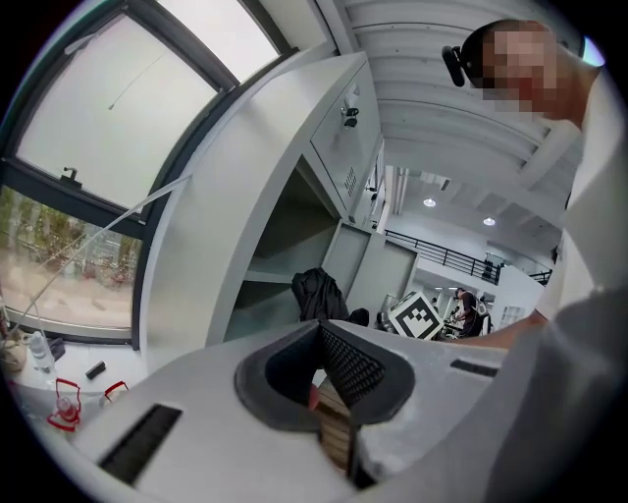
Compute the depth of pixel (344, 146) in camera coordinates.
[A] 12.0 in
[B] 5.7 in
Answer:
A
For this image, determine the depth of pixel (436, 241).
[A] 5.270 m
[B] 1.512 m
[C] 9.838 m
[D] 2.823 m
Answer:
A
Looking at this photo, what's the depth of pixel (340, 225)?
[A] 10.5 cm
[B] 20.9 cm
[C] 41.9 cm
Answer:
C
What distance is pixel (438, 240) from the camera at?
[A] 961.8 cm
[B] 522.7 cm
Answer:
B
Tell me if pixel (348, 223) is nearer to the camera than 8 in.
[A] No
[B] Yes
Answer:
A
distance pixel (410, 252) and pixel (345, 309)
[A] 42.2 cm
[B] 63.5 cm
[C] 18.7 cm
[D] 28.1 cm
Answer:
D
